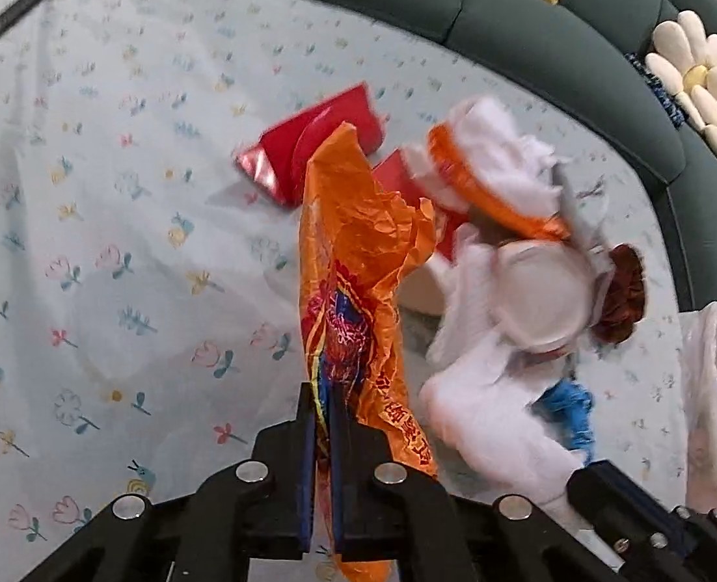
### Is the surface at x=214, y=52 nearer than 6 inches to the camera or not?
no

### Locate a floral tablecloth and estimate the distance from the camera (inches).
x=28, y=258, 6.6 inches

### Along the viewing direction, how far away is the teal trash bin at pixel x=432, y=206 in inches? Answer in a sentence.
This image doesn't seem to have a teal trash bin in it.

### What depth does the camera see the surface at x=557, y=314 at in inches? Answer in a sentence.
The surface at x=557, y=314 appears at a camera distance of 7.2 inches.

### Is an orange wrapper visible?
yes

